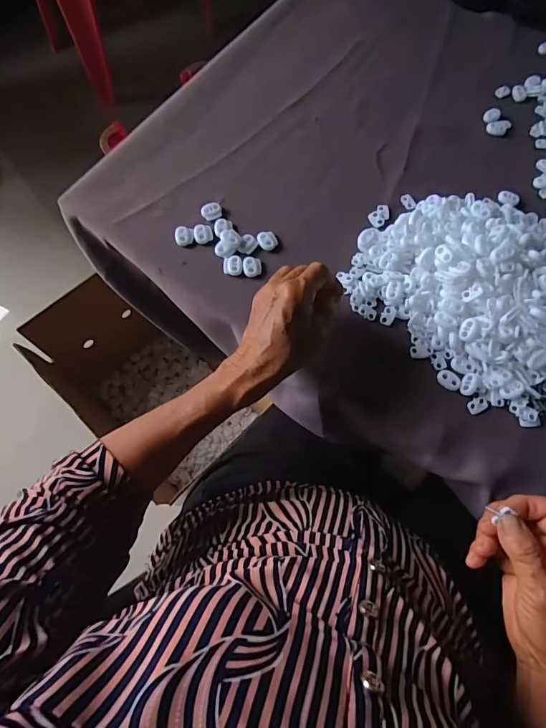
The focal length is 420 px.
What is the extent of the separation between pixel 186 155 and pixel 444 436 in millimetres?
415

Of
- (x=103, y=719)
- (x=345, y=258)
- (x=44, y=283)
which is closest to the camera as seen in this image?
(x=103, y=719)

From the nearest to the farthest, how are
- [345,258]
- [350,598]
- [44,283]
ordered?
[350,598]
[345,258]
[44,283]

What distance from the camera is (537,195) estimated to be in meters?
0.480

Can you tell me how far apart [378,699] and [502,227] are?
39.7cm

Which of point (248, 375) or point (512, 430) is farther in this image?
point (512, 430)

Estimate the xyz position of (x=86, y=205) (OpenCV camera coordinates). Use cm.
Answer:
(-20.2, -17.2, 45.9)

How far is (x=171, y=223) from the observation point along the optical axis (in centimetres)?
45.4

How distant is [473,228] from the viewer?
1.344 feet

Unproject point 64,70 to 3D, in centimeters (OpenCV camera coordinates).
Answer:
(-75.5, -106.1, 153.2)

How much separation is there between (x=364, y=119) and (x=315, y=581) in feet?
1.634

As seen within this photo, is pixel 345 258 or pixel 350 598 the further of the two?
pixel 345 258

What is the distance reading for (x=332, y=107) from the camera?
1.676 ft

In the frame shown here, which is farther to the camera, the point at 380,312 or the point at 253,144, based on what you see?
the point at 253,144

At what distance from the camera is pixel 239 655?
20.2 centimetres

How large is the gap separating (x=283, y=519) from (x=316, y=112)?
46.1 centimetres

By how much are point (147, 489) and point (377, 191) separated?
0.390 metres

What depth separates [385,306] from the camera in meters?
0.426

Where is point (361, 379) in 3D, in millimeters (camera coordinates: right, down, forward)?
(83, 15, 400)

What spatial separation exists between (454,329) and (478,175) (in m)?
0.209

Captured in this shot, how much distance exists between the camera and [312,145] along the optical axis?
498 millimetres

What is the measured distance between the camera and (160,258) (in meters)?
0.439

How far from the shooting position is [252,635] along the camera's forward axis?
21.3cm
